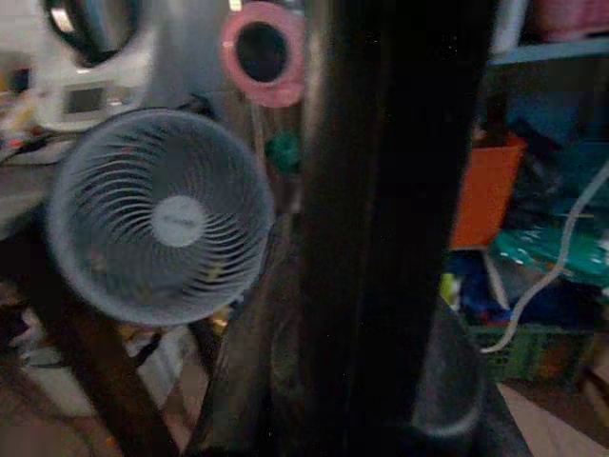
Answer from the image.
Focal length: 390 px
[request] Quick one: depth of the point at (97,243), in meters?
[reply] It's 0.429 m away.
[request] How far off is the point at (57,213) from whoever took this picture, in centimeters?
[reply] I'd say 39.5 cm.
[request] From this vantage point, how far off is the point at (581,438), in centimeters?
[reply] It's about 88.8 cm away.
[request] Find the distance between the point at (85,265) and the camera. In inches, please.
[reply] It's roughly 16.2 in from the lens.
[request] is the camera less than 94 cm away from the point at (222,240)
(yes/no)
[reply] yes
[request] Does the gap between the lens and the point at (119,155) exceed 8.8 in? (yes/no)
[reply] yes
